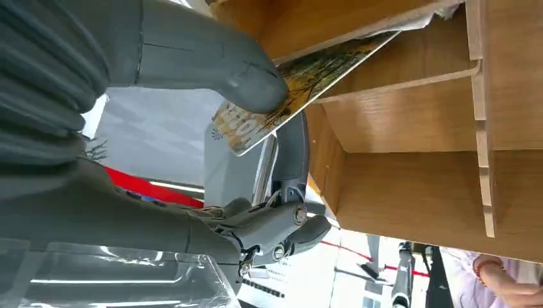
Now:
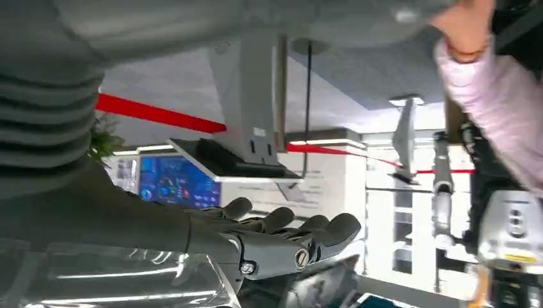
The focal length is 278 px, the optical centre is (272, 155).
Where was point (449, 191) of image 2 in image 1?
[406, 305]
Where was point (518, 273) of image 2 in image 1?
out of view
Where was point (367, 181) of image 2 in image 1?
[337, 264]
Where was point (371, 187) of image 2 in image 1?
[341, 270]
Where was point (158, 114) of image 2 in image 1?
[143, 187]
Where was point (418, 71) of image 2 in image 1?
hidden
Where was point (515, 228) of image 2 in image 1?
out of view
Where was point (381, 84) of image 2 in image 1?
hidden
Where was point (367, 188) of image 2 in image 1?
[336, 270]
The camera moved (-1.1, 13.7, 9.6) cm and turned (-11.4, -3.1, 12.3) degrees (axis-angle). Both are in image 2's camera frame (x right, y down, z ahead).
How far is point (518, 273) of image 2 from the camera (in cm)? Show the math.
Same point in image 1: out of view, so can't triangulate
Depth by eye ≈ 130.3 cm
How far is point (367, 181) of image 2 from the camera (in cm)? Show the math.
Same point in image 1: (337, 264)
Lens distortion: small
Without the rotation = (337, 264) rotated by (11.4, 3.1, -12.3) degrees = (365, 189)
Parallax in y = 189 − 181 = 8 px, too small to triangulate
Depth by eye ≈ 578.1 cm
